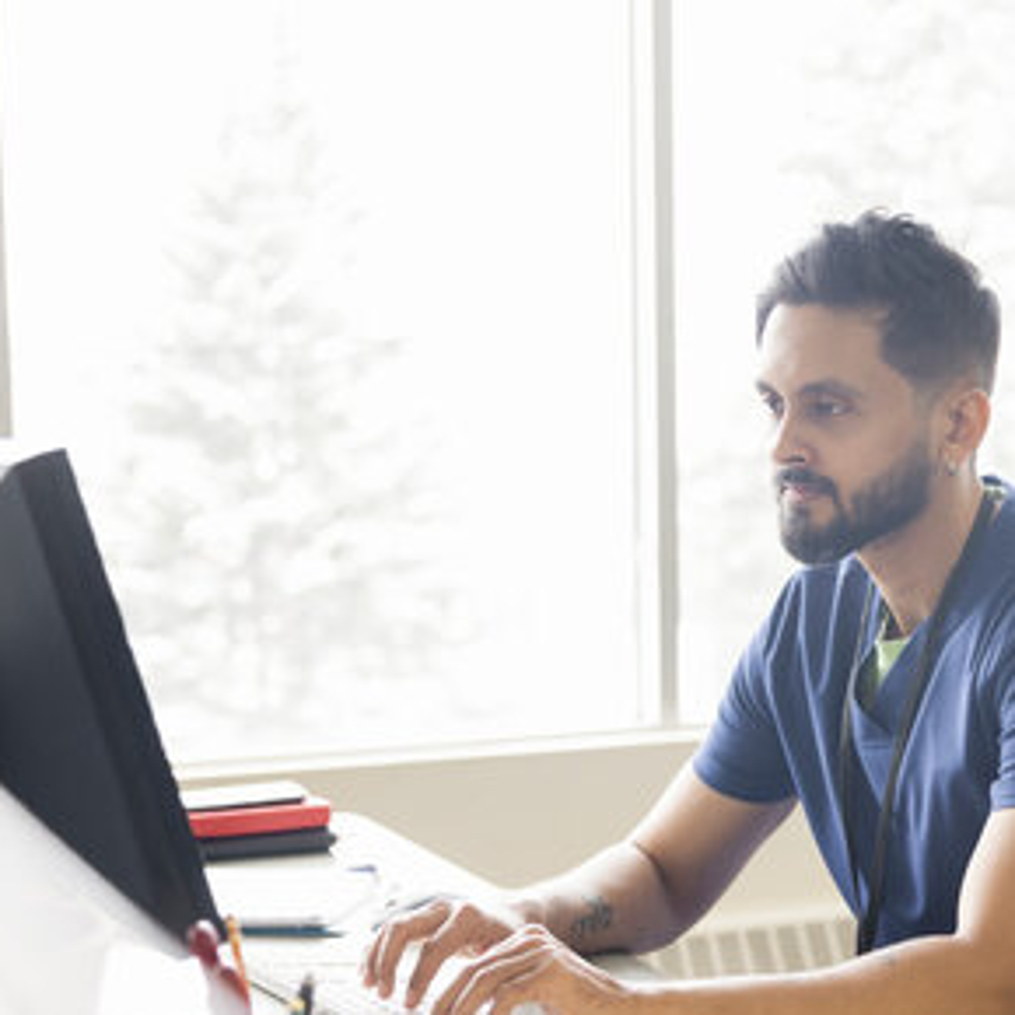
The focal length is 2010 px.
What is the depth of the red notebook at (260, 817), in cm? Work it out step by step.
Edge pixels: (190, 828), (332, 813)
True span ≈ 13.4 cm
Apparent span = √((332 − 190)² + (828 − 813)²) = 143 px
Distance from the camera = focal length × true span / apparent span = 2010 × 13.4 / 143 = 188.3 cm
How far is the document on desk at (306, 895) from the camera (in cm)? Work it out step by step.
Edge pixels: (213, 899), (383, 899)
True span ≈ 14.2 cm
Apparent span = 383 − 213 = 170 px
Distance from the camera = focal length × true span / apparent span = 2010 × 14.2 / 170 = 167.9 cm
